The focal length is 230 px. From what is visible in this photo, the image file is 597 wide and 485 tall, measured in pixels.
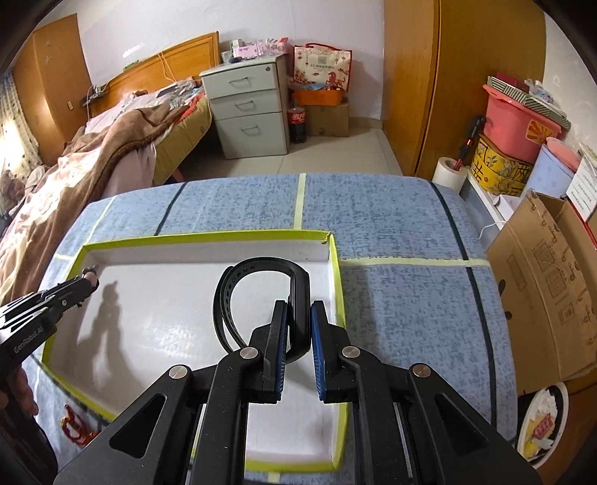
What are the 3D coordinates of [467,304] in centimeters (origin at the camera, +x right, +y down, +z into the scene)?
(13.4, 4.2, 14.1)

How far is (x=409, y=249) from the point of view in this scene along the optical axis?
178mm

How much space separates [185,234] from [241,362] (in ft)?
0.432

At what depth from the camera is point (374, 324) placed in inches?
5.70

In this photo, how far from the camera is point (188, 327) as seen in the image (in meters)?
0.152

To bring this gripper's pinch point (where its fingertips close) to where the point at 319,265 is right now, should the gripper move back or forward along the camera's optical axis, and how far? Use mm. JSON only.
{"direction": "forward", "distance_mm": 46}

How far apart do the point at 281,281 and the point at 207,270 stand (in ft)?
0.209

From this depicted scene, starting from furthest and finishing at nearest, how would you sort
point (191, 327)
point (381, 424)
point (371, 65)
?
point (371, 65)
point (191, 327)
point (381, 424)

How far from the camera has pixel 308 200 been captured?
0.721 feet

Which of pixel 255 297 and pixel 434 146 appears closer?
pixel 255 297

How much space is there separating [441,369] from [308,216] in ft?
0.552

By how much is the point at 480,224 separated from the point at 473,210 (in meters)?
0.070

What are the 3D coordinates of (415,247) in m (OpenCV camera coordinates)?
(0.102, -0.003, 0.179)

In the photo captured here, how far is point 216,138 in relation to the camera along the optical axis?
1227 mm

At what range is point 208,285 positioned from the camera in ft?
0.566

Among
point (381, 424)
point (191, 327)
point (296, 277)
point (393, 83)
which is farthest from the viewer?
point (393, 83)

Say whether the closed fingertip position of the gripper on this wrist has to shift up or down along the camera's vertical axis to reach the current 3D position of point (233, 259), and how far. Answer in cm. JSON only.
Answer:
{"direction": "up", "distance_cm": 2.9}

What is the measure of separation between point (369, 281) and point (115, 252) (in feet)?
0.797

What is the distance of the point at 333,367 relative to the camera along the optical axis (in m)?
0.069

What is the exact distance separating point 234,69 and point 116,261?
1.073 m

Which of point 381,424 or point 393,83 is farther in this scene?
point 393,83

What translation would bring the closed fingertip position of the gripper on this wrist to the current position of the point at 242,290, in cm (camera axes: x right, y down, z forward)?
(-4.2, -0.6, 3.9)

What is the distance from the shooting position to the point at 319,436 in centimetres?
10.4

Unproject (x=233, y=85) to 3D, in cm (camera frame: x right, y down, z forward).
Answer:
(-30.8, -80.7, 87.7)

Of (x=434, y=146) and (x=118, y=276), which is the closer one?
(x=118, y=276)

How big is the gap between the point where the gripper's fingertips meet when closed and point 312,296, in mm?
33

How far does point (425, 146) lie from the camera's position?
0.728 meters
